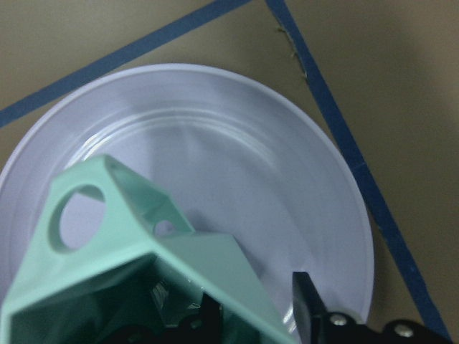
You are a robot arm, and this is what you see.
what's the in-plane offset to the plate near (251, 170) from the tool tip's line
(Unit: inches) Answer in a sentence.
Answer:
Aiming the tool tip at the plate without moving forward requires 0.1 inches to the left and 2.2 inches up.
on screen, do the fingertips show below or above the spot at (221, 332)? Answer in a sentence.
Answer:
In the picture, the fingertips are above the spot at (221, 332).
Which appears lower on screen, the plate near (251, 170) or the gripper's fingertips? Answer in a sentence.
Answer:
The gripper's fingertips are lower in the shot.
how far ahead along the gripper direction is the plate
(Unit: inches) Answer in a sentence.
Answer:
Along the tool axis, the plate sits beyond the tool tip by 1.2 inches.
